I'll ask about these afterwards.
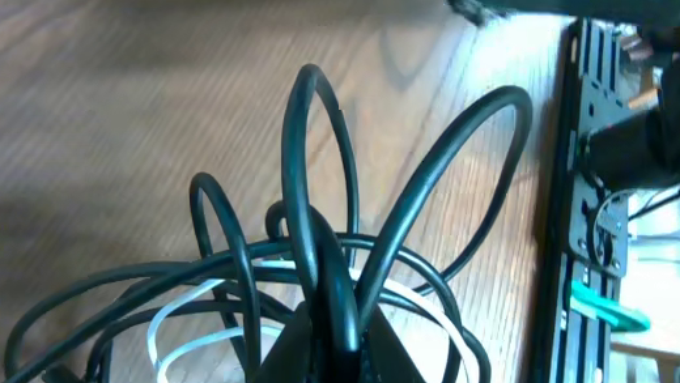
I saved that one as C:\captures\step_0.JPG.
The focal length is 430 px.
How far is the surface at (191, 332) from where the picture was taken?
From the lens, the surface at (191, 332) is about 23.7 cm away.
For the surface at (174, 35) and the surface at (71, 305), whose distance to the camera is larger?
Between the surface at (71, 305) and the surface at (174, 35), the one that lies farther from the camera is the surface at (174, 35).
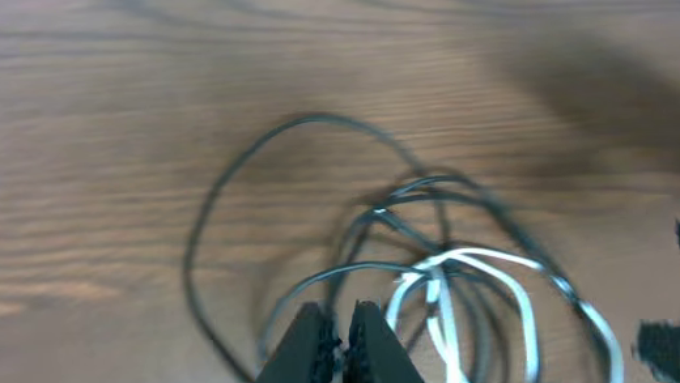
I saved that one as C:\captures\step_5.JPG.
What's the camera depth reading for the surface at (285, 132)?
The surface at (285, 132) appears at a camera distance of 34.1 cm.
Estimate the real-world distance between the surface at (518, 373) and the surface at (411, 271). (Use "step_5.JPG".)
Measured point to point, the surface at (518, 373) and the surface at (411, 271) are 10.4 cm apart.
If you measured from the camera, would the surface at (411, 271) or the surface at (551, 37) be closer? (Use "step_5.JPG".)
In the comparison between the surface at (411, 271) and the surface at (551, 37), the closer to the camera is the surface at (411, 271).
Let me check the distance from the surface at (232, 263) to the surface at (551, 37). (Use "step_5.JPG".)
Straight-line distance, the surface at (232, 263) to the surface at (551, 37): 35.8 cm.
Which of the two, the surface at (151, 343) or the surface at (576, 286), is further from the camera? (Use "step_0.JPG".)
Between the surface at (151, 343) and the surface at (576, 286), the object deeper in the scene is the surface at (576, 286).
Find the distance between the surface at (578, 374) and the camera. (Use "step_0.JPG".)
By my estimate, the surface at (578, 374) is 32.0 cm from the camera.
